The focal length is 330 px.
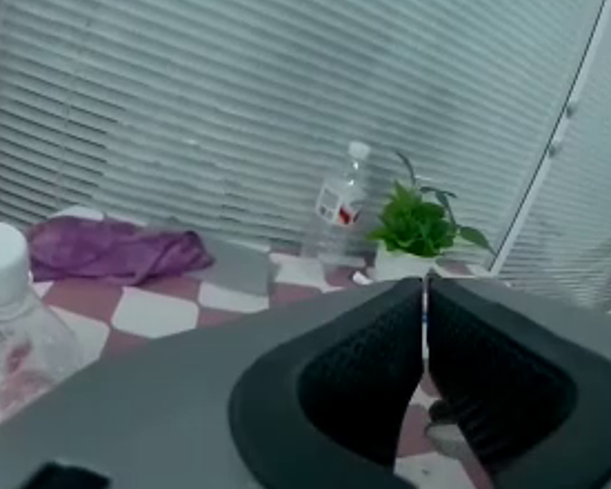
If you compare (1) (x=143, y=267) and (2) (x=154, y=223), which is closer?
(1) (x=143, y=267)

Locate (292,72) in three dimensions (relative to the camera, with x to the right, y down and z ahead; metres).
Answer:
(-0.033, -0.261, 0.490)

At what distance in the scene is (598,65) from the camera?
0.524 metres

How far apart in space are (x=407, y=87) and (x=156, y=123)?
420 millimetres

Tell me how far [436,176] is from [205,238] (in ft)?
1.438

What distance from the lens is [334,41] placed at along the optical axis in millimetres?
464

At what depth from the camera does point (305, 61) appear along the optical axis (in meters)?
0.480

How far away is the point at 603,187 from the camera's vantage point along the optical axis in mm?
760

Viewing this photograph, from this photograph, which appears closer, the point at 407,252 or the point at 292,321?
the point at 292,321

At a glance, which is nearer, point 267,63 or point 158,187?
point 267,63

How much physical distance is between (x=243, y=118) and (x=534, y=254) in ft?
2.739

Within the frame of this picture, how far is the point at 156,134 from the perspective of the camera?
0.524m

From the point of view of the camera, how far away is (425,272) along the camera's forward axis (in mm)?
558

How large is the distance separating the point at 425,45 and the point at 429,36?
0.018m

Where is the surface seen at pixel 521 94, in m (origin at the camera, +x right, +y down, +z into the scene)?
(0.440, -0.291, 0.547)

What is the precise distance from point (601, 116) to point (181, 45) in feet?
3.218

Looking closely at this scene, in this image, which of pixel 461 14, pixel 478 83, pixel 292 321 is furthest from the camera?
pixel 478 83

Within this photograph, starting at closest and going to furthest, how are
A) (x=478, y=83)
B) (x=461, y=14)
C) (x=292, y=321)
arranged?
(x=292, y=321) → (x=461, y=14) → (x=478, y=83)

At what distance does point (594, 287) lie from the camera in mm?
1057

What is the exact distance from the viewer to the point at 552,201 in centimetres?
73.3

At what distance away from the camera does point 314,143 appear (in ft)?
1.846

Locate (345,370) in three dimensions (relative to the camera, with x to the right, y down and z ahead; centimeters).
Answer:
(0.8, 3.1, 8.6)

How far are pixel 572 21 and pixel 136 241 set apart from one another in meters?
0.922
